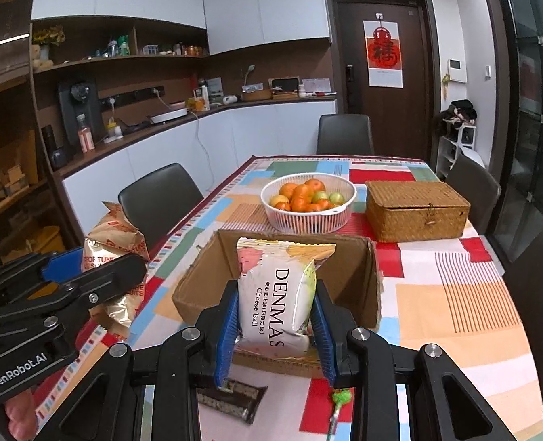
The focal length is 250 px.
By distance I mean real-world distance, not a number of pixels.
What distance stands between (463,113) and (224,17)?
211.0 centimetres

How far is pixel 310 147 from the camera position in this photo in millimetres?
1939

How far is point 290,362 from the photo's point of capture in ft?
0.88

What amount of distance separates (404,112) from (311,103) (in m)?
0.97

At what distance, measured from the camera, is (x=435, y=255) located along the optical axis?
1.515 feet

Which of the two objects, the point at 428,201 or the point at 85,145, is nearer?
the point at 428,201

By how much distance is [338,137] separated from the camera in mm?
1573

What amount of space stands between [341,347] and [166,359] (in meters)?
0.05

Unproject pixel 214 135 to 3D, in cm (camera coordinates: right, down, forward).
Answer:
(-43.2, -63.4, 176.3)

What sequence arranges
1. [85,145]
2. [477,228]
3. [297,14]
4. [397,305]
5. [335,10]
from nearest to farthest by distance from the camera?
[397,305] < [477,228] < [85,145] < [297,14] < [335,10]

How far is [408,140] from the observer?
206.7 cm

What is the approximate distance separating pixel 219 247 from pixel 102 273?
0.28 metres

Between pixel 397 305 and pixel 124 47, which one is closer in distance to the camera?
pixel 397 305

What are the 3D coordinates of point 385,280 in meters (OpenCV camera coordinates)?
(0.219, 0.116, 0.433)

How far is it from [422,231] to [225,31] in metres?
2.03

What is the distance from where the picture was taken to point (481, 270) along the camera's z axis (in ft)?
1.27

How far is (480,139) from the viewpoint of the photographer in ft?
4.53

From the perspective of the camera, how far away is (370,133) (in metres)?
1.53

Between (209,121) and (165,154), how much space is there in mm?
550

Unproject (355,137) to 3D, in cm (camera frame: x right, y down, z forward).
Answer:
(56.2, -56.0, 154.1)

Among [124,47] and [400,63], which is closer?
[124,47]

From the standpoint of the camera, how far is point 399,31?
1.55m

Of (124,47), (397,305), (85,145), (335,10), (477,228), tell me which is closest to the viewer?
(397,305)
